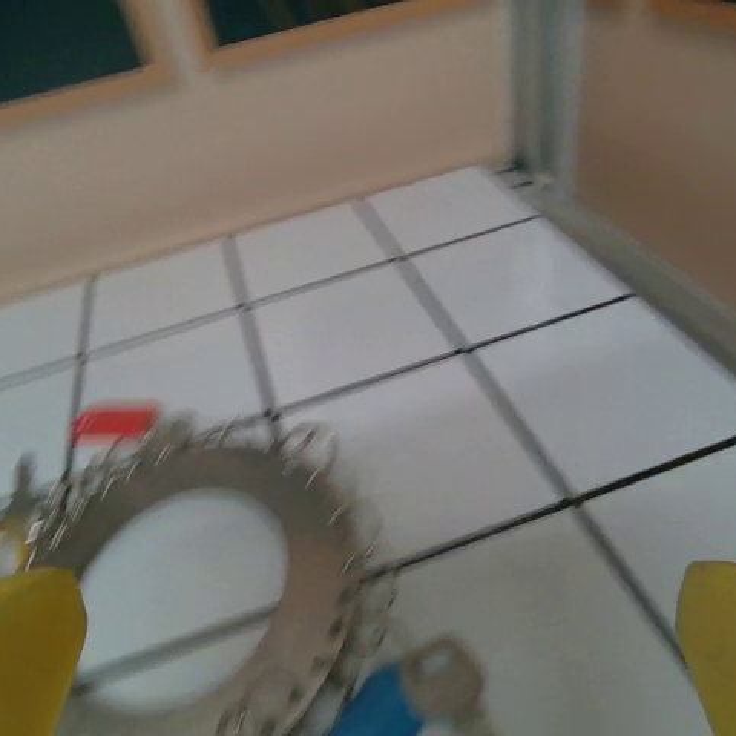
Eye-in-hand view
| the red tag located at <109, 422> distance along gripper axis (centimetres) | 19.5 |
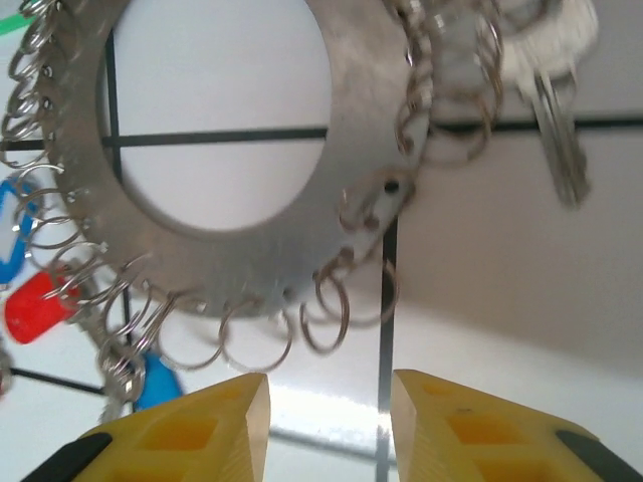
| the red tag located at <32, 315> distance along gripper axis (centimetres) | 6.8 |
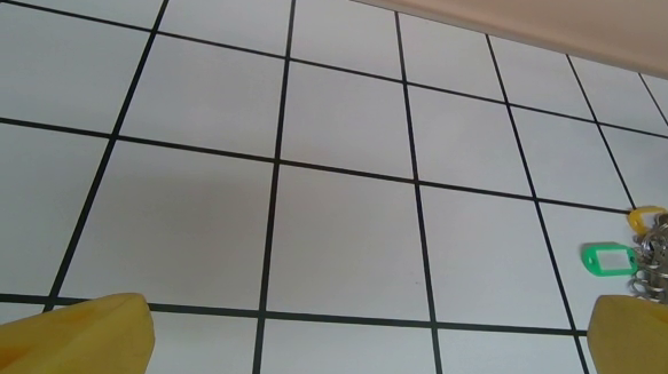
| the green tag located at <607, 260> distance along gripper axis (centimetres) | 19.6 |
